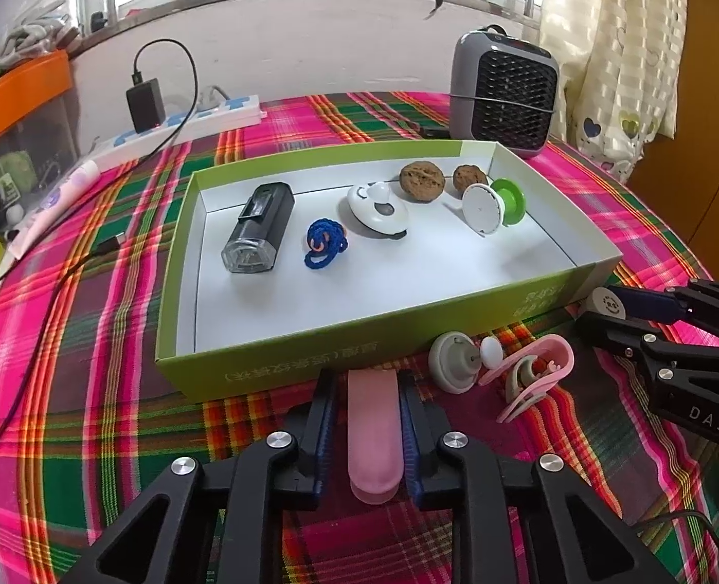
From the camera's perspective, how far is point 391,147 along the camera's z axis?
209 mm

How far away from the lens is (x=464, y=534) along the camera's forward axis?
47 mm

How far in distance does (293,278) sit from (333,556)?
13.1 centimetres

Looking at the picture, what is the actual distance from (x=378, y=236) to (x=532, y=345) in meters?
0.11

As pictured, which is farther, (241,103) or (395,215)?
(241,103)

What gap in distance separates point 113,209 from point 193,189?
131 mm

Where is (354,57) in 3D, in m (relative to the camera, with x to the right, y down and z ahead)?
(-0.012, -0.414, 0.449)

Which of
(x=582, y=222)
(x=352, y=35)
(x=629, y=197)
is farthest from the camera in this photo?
(x=352, y=35)

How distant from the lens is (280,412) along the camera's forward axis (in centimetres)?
11.7

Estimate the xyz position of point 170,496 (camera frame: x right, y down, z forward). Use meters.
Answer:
(-0.043, 0.046, 0.051)

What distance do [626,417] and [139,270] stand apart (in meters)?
0.30

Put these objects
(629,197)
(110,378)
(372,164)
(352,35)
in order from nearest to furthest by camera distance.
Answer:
(110,378), (372,164), (629,197), (352,35)

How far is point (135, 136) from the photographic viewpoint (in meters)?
0.29

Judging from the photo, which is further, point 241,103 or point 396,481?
point 241,103

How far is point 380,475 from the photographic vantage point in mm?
90

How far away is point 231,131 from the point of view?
32.2 centimetres

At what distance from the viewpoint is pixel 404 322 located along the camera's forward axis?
0.11m

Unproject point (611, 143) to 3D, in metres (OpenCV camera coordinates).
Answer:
(0.611, -0.370, 0.528)

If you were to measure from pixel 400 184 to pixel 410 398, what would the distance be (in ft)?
0.57

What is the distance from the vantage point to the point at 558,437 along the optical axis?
0.11 meters

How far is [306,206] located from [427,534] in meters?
0.20

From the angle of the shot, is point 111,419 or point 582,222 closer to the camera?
point 111,419

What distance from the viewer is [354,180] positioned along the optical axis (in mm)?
220
